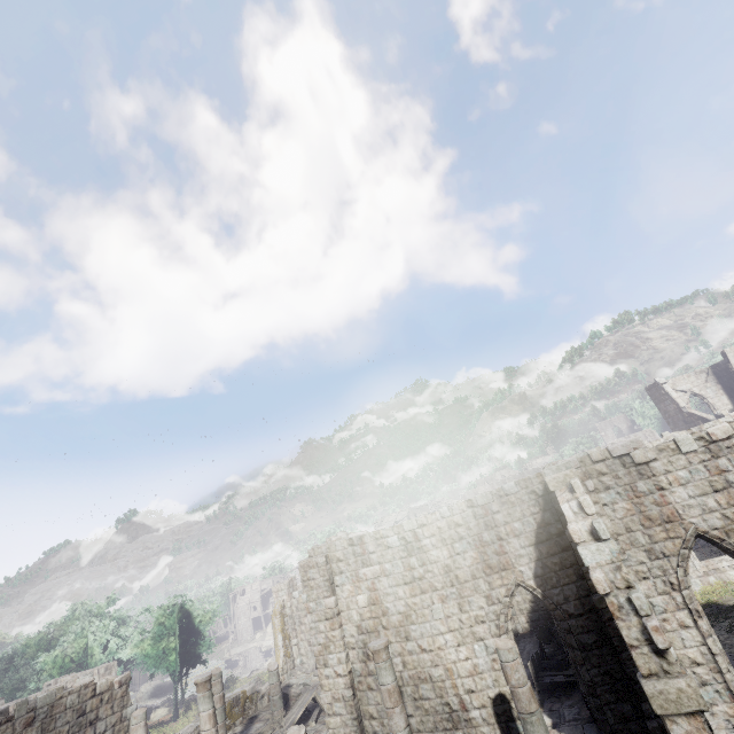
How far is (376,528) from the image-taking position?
74500 mm

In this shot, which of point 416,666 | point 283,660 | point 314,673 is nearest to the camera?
point 416,666

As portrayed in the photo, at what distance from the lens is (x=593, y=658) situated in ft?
34.8

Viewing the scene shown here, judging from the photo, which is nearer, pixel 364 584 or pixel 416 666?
pixel 416 666

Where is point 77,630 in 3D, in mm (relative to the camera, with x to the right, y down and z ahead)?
(-26434, 24026, 33500)

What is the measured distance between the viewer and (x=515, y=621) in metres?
19.3

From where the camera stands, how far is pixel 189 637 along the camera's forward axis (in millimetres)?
32062

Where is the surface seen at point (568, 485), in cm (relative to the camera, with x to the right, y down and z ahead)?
(498, 294, 909)

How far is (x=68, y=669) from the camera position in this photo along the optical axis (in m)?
30.8

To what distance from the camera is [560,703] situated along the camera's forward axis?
40.4 ft

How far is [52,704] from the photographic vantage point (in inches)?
531

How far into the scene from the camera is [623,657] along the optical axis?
1009 centimetres

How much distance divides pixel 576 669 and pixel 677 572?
13.4ft

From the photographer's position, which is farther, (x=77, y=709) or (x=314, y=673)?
(x=314, y=673)

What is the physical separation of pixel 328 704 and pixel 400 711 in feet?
16.2

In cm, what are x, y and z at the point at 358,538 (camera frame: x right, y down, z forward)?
(-34, 679, 1453)

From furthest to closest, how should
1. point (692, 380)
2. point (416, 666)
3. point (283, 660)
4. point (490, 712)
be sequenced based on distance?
point (692, 380) → point (283, 660) → point (416, 666) → point (490, 712)

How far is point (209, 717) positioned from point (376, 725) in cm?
562

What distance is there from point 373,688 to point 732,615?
13940mm

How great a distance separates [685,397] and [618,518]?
2565 cm

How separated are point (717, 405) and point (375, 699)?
108 feet

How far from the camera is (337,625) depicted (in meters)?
13.6

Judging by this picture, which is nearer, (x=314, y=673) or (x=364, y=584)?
(x=364, y=584)
